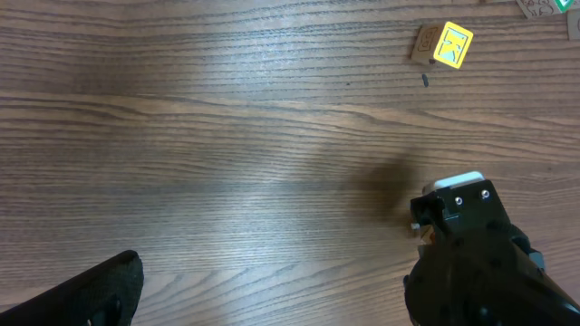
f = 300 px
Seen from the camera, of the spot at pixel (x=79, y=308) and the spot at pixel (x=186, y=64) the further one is the spot at pixel (x=186, y=64).
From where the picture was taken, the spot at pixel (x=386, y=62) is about 261 millimetres away.
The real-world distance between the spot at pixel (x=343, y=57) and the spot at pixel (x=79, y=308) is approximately 239 millimetres.
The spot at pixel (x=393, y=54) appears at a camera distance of 260 millimetres.
